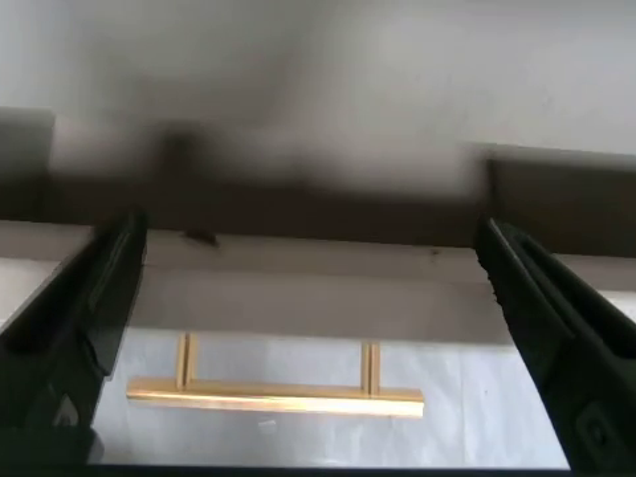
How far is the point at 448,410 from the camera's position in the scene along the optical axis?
677 millimetres

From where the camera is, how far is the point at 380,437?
25.59 inches

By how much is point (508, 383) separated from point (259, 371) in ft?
1.278

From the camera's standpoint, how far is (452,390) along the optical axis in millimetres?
684

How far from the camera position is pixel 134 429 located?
588mm

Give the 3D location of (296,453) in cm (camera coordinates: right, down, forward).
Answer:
(-3.2, 31.1, 62.3)

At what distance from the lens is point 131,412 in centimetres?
59.3

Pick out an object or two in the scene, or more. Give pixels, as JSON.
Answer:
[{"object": "gold handle", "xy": [273, 394]}]

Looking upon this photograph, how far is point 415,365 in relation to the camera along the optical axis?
2.244ft

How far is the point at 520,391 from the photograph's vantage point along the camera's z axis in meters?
0.703

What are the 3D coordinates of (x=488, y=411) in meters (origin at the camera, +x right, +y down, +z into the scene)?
(0.260, 0.267, 0.688)

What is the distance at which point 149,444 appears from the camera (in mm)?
588
